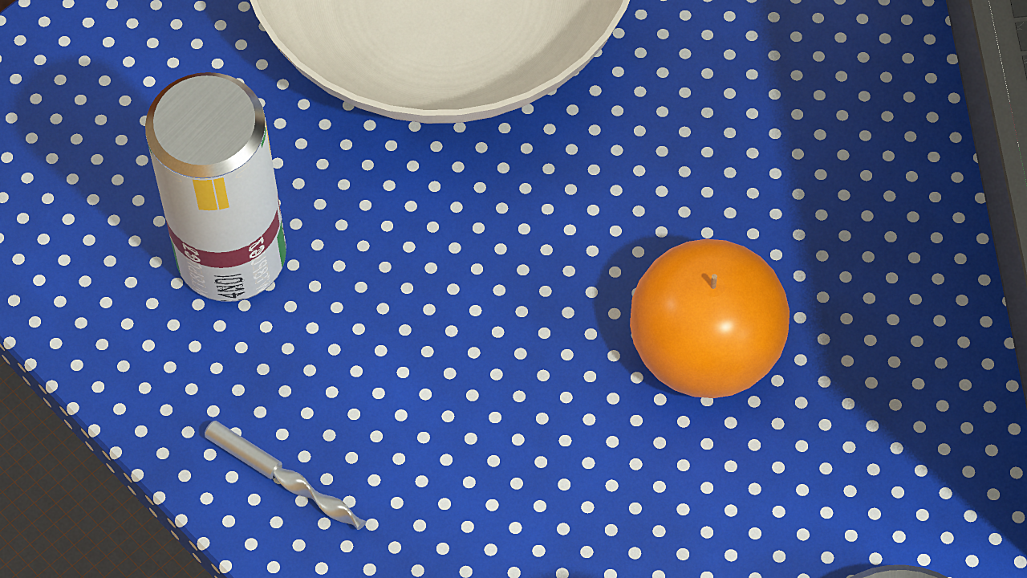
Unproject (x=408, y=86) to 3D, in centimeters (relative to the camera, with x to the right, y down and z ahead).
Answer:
(-5.1, -9.9, 152.0)

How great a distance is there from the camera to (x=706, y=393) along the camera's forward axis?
1422 millimetres

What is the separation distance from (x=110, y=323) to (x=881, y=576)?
1.259ft

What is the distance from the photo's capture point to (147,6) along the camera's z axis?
1549 mm

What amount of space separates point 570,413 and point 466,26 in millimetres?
213

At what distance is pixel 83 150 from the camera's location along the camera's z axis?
151.4cm

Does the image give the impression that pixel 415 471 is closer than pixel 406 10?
Yes

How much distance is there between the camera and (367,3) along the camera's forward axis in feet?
5.066

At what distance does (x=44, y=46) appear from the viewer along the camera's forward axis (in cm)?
153.9

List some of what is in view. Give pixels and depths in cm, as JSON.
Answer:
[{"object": "can", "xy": [217, 185], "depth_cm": 136.8}]

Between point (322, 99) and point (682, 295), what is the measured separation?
0.230 m

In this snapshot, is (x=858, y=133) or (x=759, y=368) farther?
(x=858, y=133)

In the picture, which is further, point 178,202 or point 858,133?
point 858,133

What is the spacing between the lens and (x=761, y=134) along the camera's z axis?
4.969ft

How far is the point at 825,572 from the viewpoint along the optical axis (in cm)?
141.5

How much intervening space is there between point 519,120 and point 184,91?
20.8 centimetres

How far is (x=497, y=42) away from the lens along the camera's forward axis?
153.4cm

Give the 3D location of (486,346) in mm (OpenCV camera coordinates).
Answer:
(-13, 27, 1466)
